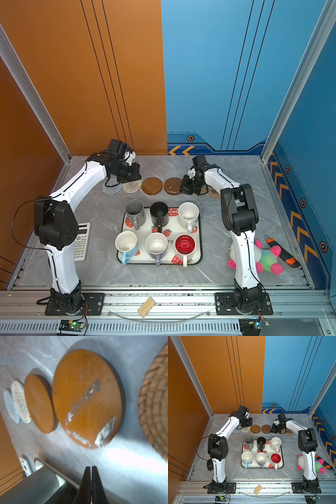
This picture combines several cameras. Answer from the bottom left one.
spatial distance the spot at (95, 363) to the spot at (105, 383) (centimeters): 1.9
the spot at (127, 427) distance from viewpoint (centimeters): 9.3
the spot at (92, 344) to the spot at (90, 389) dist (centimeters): 4.3
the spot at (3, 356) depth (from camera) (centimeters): 27.2
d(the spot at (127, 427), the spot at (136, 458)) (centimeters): 3.4
